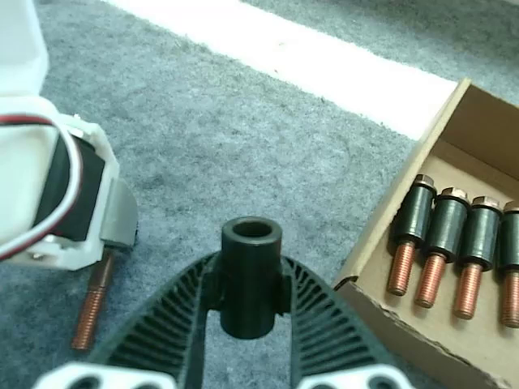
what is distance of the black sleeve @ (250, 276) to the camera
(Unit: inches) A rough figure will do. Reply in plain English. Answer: The distance between the lens and the black sleeve @ (250, 276) is 4in.
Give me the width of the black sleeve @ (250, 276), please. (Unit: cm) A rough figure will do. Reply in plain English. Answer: In reality, the black sleeve @ (250, 276) is 2cm wide.
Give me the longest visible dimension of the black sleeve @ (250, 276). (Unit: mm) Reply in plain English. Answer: A ruler laid along the black sleeve @ (250, 276) would read about 38mm.
